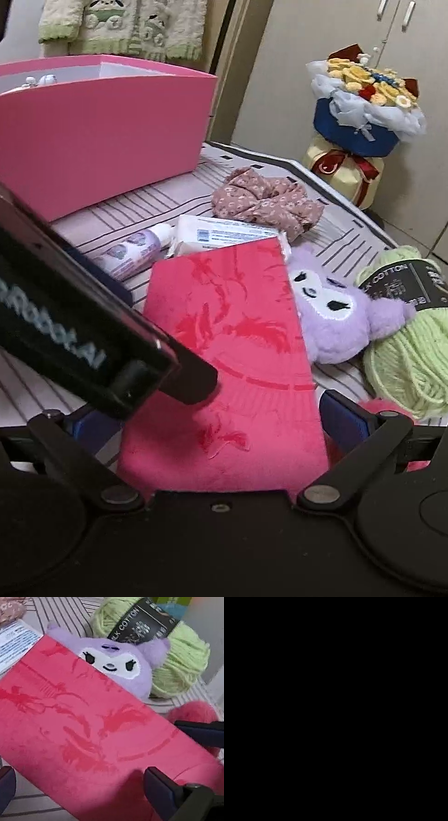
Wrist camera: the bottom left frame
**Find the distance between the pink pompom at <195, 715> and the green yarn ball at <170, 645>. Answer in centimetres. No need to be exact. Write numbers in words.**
Six centimetres.

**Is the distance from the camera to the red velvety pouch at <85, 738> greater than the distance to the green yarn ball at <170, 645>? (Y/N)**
N.

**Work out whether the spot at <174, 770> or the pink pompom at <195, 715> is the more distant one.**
The pink pompom at <195, 715>.

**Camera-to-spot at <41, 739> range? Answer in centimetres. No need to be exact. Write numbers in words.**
Seventeen centimetres.

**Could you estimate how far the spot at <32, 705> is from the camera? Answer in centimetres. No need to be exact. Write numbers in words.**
Eighteen centimetres.

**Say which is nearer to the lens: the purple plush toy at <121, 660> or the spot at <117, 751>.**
The spot at <117, 751>.

